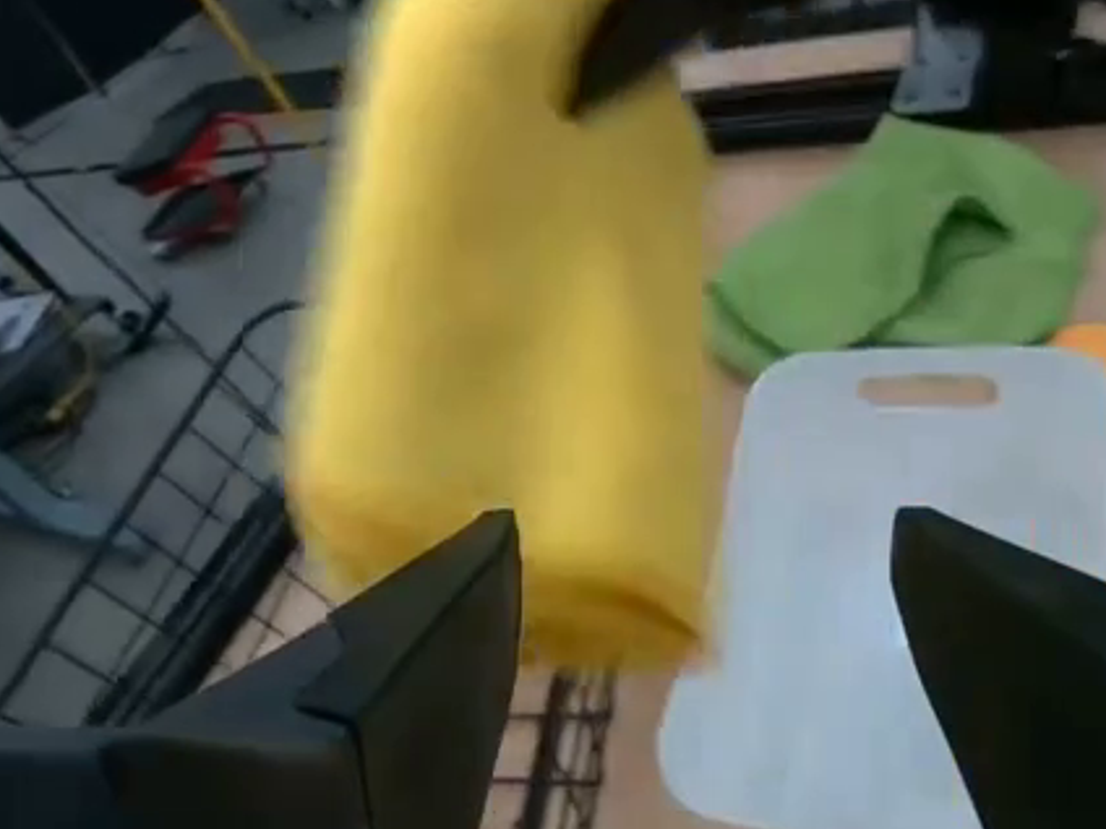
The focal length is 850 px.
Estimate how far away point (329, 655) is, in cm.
6.8
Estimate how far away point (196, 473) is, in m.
2.13
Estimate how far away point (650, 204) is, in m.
0.20
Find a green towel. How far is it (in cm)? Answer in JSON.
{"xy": [927, 256], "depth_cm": 47.4}
